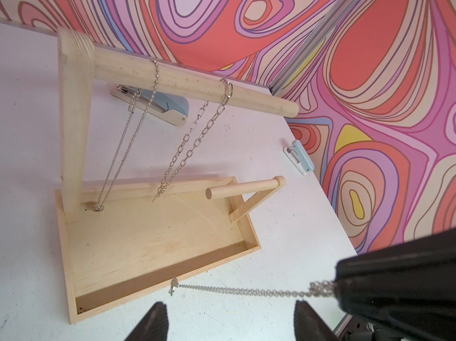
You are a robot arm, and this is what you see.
The alignment correction needed for the blue stapler at pixel (168, 107) in the gripper frame is 12.5 cm left and 2.9 cm up.
In the gripper's forward direction, the gap from the tips to the blue stapler at pixel (168, 107) measures 41.4 cm.
The along-axis distance from the fingertips to the jewelry display stand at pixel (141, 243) works out to 20.3 cm.
The TCP must translate sideways to align with the jewelry display stand, by 13.7 cm left.
